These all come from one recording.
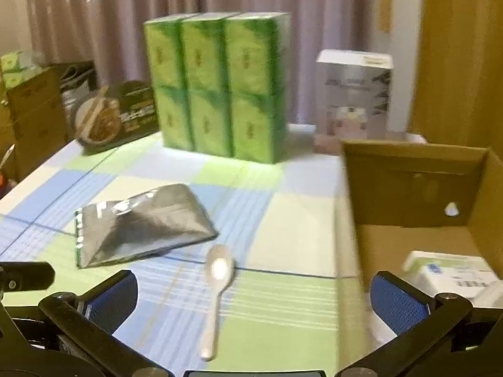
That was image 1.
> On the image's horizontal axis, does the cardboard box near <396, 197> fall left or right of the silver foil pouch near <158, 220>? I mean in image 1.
Right
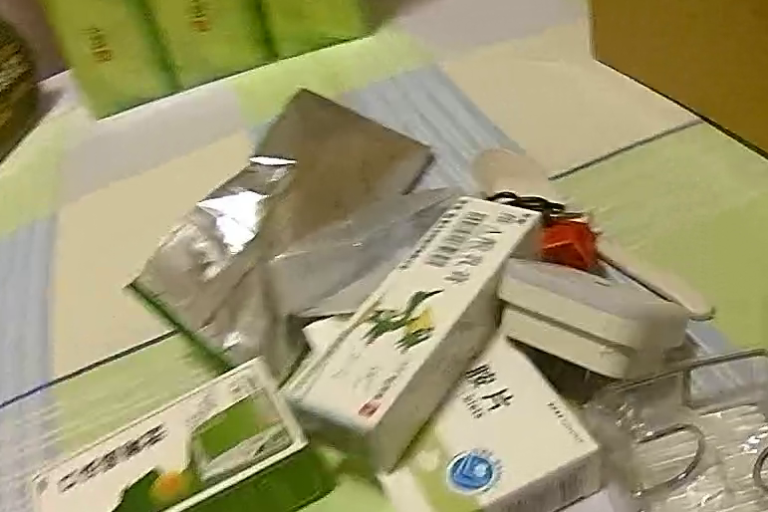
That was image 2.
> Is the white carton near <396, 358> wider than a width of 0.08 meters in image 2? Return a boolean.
False
